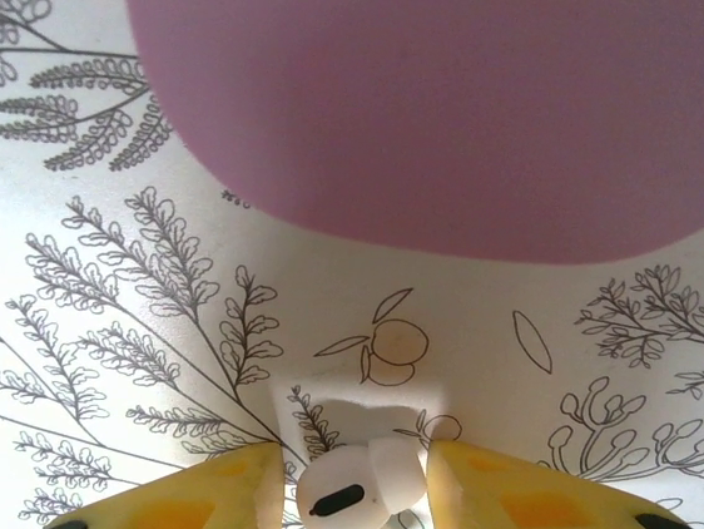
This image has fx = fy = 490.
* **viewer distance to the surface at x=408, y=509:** 9.7 cm
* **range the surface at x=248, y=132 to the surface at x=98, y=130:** 2.1 cm
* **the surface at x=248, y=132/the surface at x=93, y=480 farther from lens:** the surface at x=93, y=480
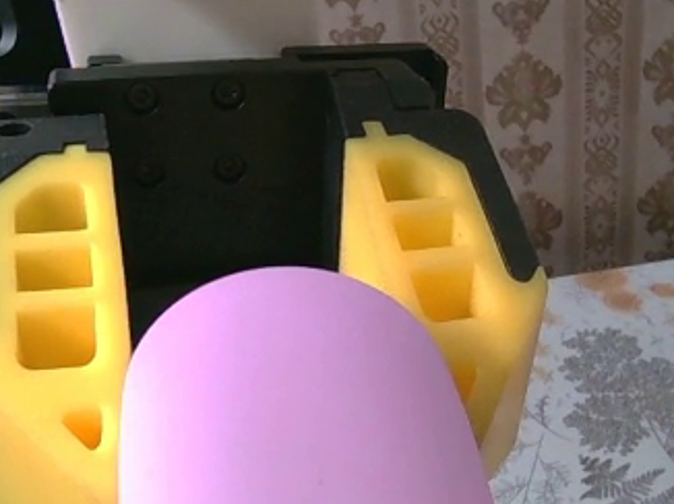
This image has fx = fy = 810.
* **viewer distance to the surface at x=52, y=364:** 11.3 cm
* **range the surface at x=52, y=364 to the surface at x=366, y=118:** 6.9 cm
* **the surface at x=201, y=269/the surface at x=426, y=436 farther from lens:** the surface at x=201, y=269
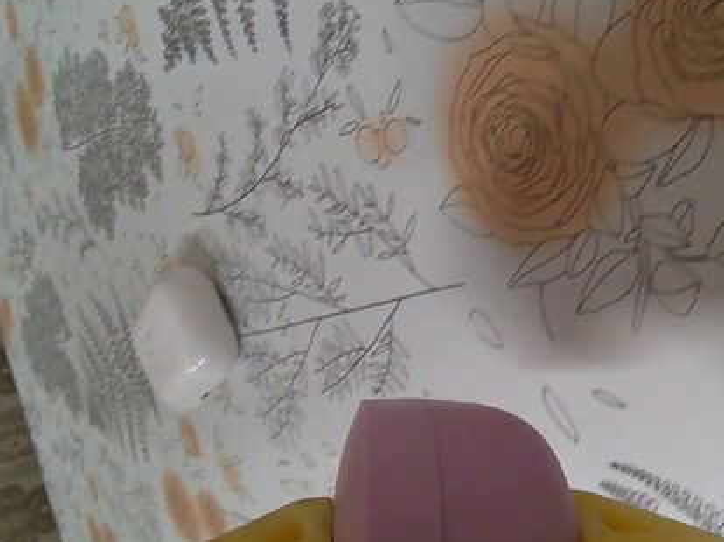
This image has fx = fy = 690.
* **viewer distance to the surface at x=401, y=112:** 15.8 cm
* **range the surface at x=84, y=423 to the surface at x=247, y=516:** 22.9 cm
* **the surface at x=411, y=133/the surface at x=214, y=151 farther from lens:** the surface at x=214, y=151
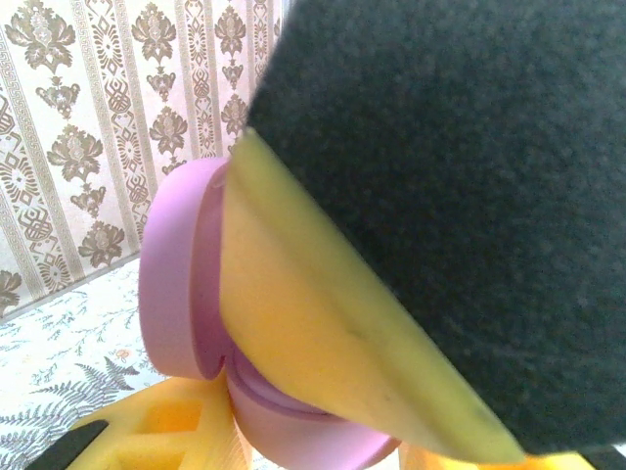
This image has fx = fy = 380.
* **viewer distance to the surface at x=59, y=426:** 34.0 cm
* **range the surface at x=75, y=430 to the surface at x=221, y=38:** 66.1 cm
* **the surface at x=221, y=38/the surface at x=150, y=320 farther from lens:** the surface at x=221, y=38
